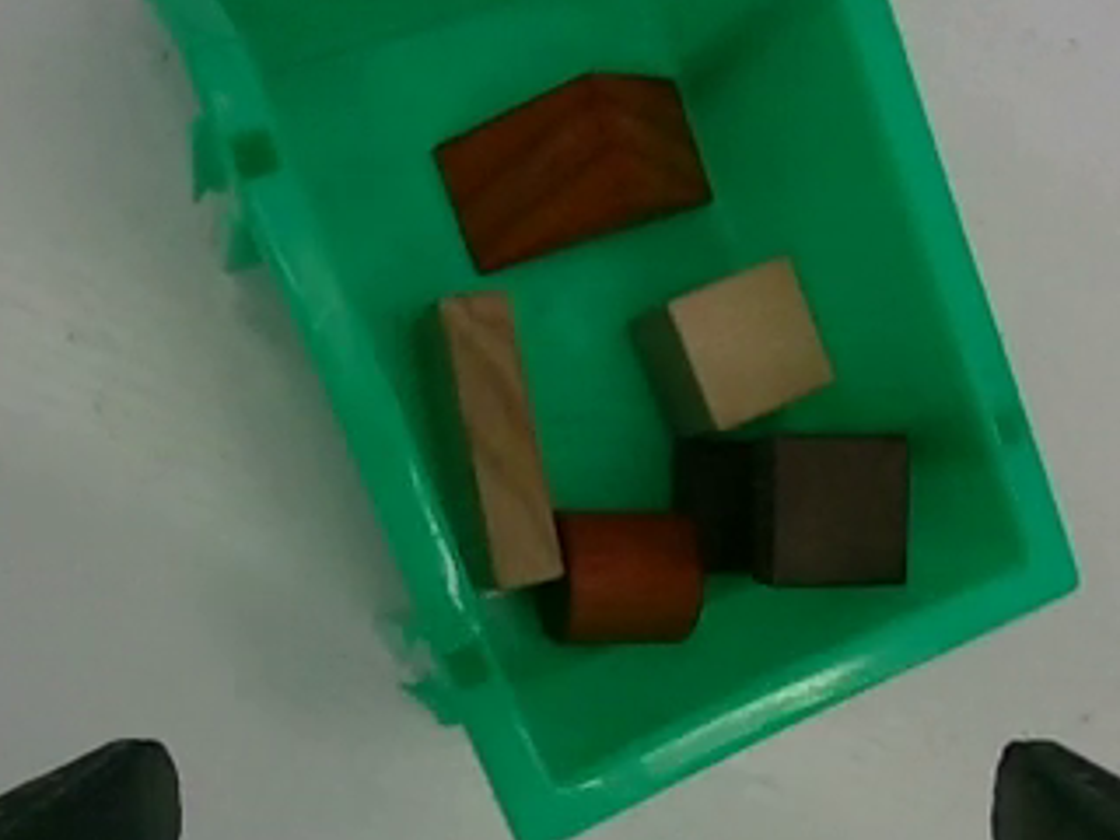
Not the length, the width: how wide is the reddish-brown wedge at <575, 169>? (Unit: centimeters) about 3.2 cm
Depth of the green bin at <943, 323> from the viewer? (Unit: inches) about 10.6 in
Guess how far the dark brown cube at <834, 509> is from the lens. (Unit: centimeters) about 27.2 cm
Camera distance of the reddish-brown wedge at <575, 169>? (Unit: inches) about 11.6 in
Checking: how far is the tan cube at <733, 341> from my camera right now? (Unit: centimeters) about 29.7 cm
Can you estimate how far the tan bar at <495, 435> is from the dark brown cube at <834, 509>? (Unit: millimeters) about 70 mm
